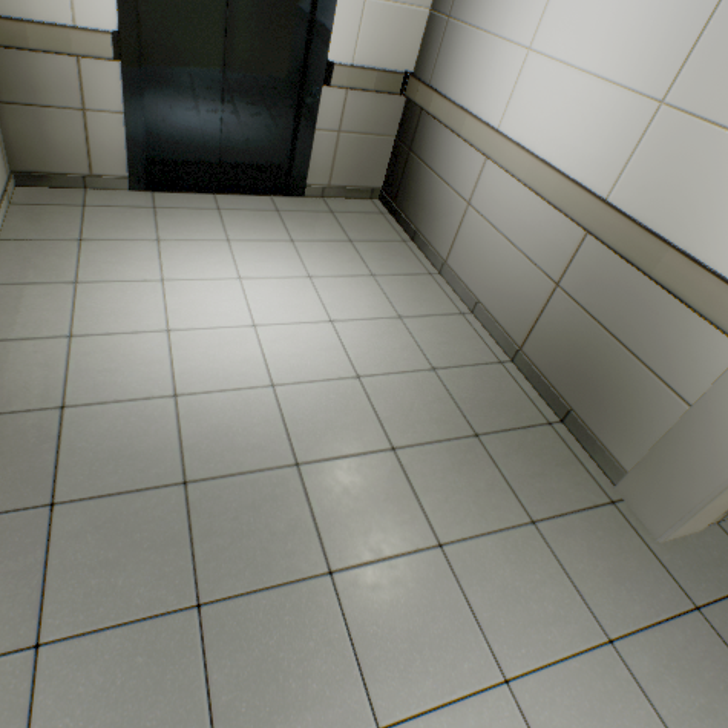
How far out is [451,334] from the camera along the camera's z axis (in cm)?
333

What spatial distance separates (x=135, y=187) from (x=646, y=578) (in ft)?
13.5

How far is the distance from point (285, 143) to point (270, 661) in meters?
3.78

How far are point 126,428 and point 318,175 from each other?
117 inches

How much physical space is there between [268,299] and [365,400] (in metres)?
0.99

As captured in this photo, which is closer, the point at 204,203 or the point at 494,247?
the point at 494,247

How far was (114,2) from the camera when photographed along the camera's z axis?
2.89 m

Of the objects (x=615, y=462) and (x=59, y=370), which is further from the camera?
(x=615, y=462)

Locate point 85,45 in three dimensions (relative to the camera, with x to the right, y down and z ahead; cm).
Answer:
(-186, -213, 295)

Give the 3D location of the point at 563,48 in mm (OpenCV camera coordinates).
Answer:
(1084, -1737, 2630)

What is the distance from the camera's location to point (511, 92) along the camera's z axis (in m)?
3.01

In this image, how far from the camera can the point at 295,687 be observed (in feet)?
5.56

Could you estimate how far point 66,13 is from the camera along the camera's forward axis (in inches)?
112

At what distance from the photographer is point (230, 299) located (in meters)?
3.05

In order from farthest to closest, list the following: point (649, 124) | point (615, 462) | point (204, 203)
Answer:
point (204, 203) → point (615, 462) → point (649, 124)

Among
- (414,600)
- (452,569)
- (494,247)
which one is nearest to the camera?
(414,600)

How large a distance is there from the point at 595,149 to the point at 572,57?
1.78ft

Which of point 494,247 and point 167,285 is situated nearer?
point 167,285

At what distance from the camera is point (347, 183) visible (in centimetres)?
446

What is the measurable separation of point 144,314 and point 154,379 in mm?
529

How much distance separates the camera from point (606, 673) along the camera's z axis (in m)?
2.00

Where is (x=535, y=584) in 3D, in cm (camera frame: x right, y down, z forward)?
(70, 90, 218)

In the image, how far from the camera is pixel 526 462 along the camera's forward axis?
105 inches
